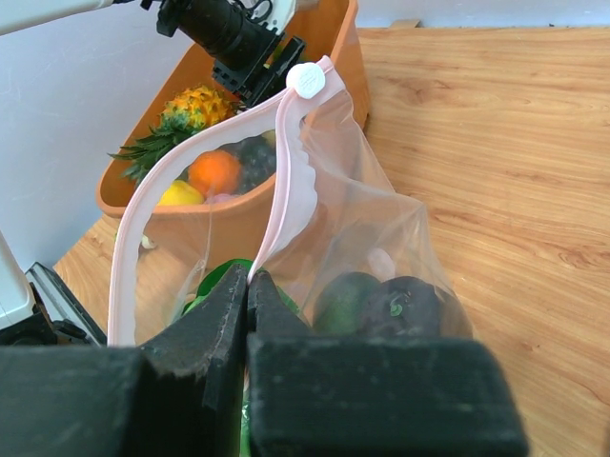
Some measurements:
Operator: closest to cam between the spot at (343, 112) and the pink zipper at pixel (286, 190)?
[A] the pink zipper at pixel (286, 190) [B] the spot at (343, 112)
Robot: [A] the pink zipper at pixel (286, 190)
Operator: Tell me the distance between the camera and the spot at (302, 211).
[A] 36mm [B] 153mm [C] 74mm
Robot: [B] 153mm
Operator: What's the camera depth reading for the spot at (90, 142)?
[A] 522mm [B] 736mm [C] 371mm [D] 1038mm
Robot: [B] 736mm
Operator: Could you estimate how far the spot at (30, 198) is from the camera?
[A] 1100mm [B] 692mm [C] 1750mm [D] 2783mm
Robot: [B] 692mm
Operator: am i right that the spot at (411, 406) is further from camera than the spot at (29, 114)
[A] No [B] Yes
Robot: [A] No
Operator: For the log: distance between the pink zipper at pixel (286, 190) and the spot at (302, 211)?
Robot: 10mm.
